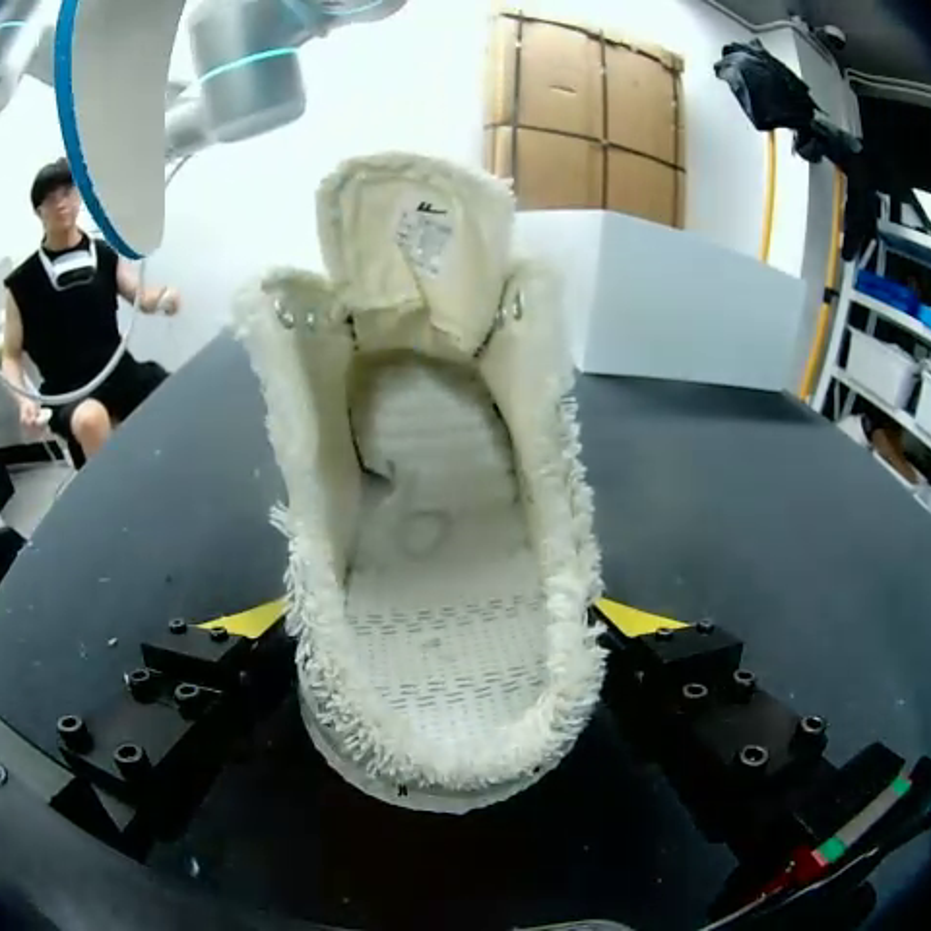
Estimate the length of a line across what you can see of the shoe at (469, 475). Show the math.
Physical size ~ 7.0 cm
Edges: (288, 505), (579, 457)
Apparent size = sqrt((579 - 288)**2 + (505 - 457)**2) = 295 px
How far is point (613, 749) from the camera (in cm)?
8.7
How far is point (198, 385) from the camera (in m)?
0.292
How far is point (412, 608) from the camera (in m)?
0.110
